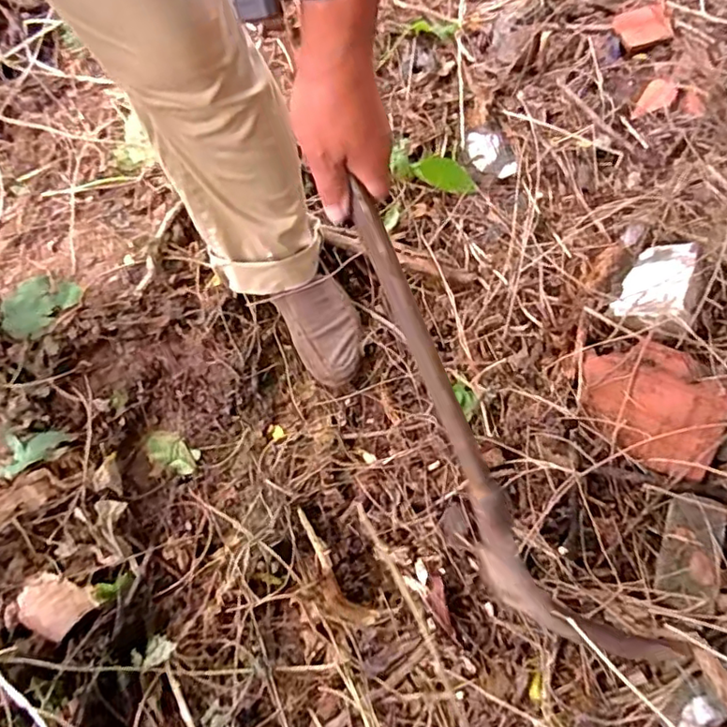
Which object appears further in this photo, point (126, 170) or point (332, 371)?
point (126, 170)

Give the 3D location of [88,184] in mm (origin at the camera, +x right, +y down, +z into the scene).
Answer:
(-419, -275, 904)

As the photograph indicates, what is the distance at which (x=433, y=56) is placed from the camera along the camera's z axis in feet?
3.327

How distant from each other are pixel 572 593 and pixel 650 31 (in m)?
0.898

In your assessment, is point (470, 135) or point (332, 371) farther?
point (470, 135)

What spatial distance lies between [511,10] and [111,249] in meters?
0.811

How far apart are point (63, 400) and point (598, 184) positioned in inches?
31.62

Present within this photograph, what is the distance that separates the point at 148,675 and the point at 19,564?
0.187 meters

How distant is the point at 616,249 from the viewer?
79.9 cm

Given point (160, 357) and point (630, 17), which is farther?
point (630, 17)

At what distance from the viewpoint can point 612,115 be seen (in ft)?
2.962

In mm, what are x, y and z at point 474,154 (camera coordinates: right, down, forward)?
(181, -341, 926)

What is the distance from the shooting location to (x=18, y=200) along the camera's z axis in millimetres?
913

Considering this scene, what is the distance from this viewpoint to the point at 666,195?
2.656 feet

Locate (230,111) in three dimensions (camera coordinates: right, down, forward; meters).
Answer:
(-0.119, -0.226, 0.522)

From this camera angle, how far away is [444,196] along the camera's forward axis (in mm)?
910

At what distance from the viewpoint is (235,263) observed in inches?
29.54

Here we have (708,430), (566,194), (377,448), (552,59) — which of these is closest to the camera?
(708,430)

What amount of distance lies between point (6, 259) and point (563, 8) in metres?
1.010

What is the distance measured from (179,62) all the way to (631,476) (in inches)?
24.68

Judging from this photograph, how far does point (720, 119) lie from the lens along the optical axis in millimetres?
824

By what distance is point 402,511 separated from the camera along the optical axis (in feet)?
2.378

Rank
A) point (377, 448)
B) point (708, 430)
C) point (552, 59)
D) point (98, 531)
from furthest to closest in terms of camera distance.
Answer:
point (552, 59) > point (377, 448) > point (98, 531) > point (708, 430)
